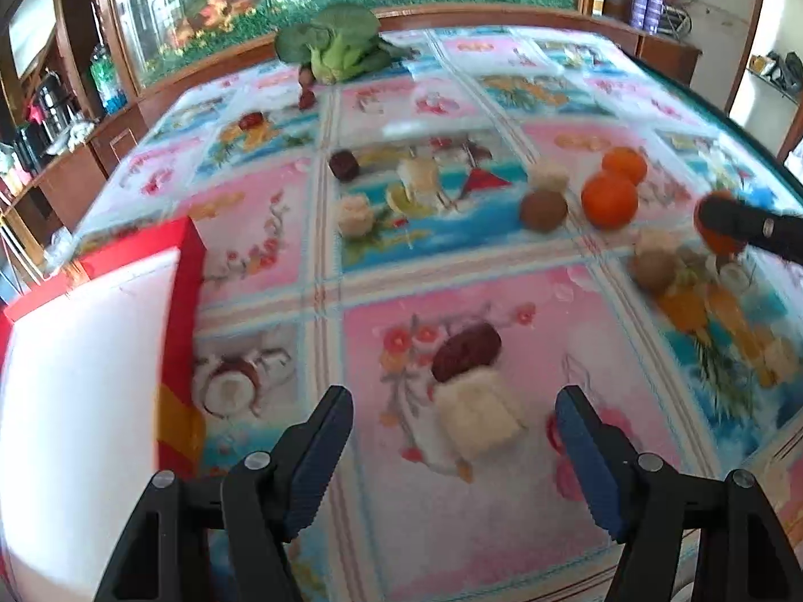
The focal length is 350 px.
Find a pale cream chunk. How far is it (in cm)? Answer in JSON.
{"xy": [478, 414], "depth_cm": 11.9}
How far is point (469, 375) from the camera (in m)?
0.126
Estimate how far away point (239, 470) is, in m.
0.065
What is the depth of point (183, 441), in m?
0.106
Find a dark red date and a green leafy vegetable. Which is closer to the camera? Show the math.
Dark red date: at (465, 352), depth ≈ 13.2 cm
Green leafy vegetable: at (334, 44), depth ≈ 30.0 cm
Depths: 13.2 < 30.0
Closer: dark red date
